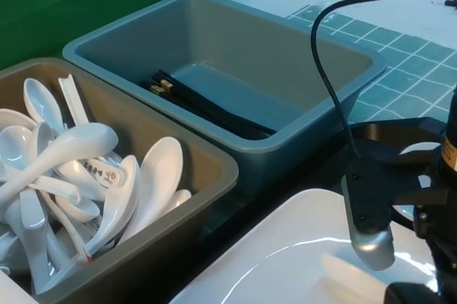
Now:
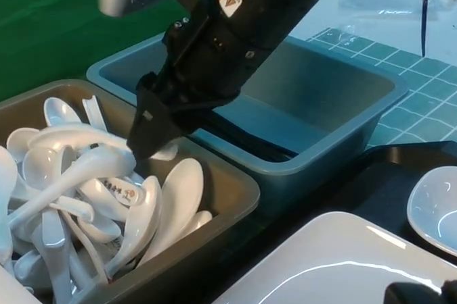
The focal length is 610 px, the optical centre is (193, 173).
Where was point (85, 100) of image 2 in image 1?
[61, 79]
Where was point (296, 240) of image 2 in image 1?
[276, 218]
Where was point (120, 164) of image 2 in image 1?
[99, 145]
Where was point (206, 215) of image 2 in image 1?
[185, 194]
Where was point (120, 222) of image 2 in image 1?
[99, 202]
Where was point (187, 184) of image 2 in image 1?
[166, 163]
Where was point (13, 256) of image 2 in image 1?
out of view
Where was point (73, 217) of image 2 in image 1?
[51, 196]
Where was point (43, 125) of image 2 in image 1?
[19, 105]
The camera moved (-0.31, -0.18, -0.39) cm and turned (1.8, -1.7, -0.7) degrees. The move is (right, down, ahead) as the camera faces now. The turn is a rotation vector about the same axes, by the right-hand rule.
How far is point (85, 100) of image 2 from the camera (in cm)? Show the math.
Same point in image 1: (61, 79)
Lens distortion: small
Without the rotation = (61, 79) rotated by (-1.8, 1.7, 0.7) degrees = (81, 98)
Shift in x = 81 - 85 = -4 px, too small to triangulate
Estimated depth ~ 65.0 cm
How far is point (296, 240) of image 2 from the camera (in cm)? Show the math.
Same point in image 1: (276, 218)
Lens distortion: small
Without the rotation = (276, 218) rotated by (-1.8, 1.7, 0.7) degrees = (294, 239)
Shift in x = 294 - 296 = -2 px, too small to triangulate
Estimated depth ~ 56.1 cm
